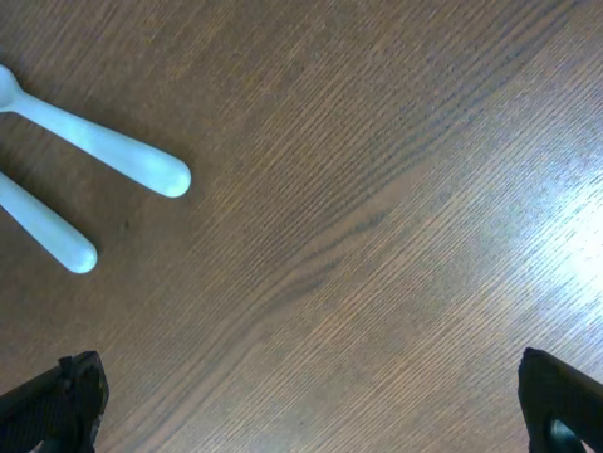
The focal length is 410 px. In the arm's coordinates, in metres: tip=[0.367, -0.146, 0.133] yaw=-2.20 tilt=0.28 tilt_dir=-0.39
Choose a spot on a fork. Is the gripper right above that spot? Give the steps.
Fork: at (68, 126)
Spot straight below the gripper: (319, 248)
Error right in the picture ≈ -0.138 m
Error up in the picture ≈ 0.068 m
Picture right, in the arm's axes = (cos(yaw), sin(yaw)) = (cos(-2.20), sin(-2.20)) = (-0.589, -0.808)
Picture up, in the arm's axes = (-sin(yaw), cos(yaw)) = (0.808, -0.589)
Move = error right × picture right + error up × picture up = -0.138 × (-0.589, -0.808) + 0.068 × (0.808, -0.589) = (0.136, 0.071) m
Goal = tip + move = (0.367, -0.146) + (0.136, 0.071) = (0.503, -0.075) m
Length of the move = √(0.136² + 0.071²) = 0.153 m
Lined up (within 0.02 m)? 0.153 ≥ 0.02, so no
